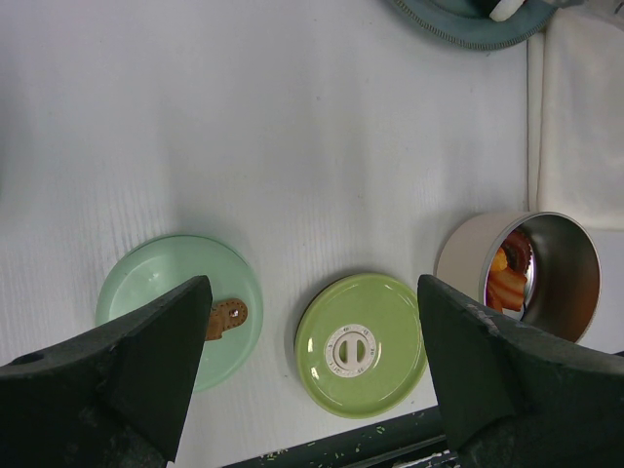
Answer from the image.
1. Tell which is farther away: pixel [76, 399] or pixel [318, 232].
Pixel [318, 232]
2. Does the camera see pixel [401, 96] from a shorter distance than pixel [113, 75]? True or false?
False
3. please estimate depth for pixel [220, 124]
0.266 m
4. how far away is pixel [357, 305] from the camera in this shot
0.295 m
5. Guess how far pixel [387, 51] is from the lens.
0.301 m
6. How far would I have to move to get from pixel [357, 305] to pixel [220, 124] in a straight line?
0.168 m
